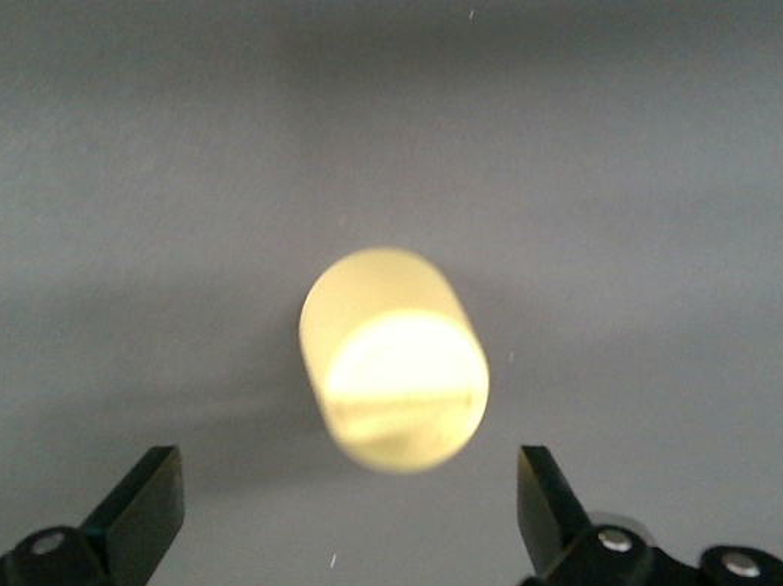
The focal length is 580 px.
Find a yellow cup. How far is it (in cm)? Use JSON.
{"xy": [393, 357], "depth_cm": 19.5}
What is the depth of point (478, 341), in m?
0.282
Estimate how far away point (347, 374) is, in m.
0.195
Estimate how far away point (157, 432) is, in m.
0.270
